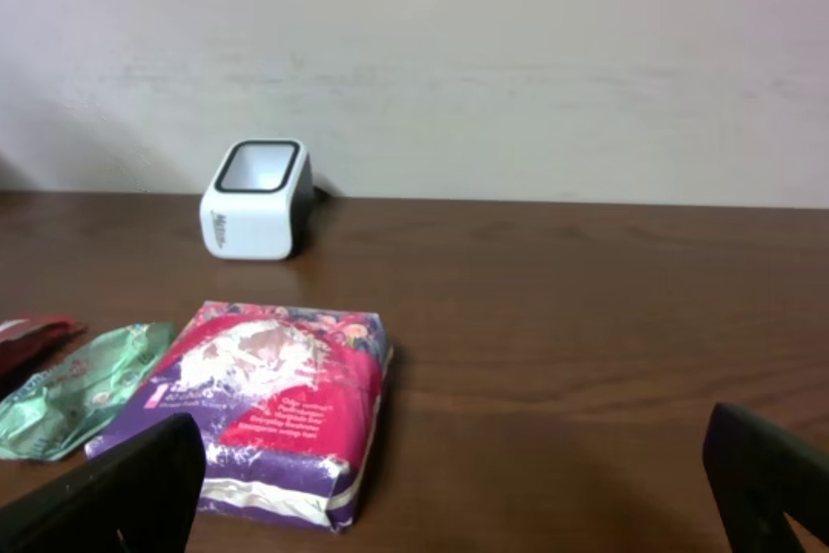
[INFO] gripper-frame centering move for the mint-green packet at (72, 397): 22.1 cm left / 11.5 cm down.
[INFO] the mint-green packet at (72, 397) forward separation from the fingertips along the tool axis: 16.1 cm.
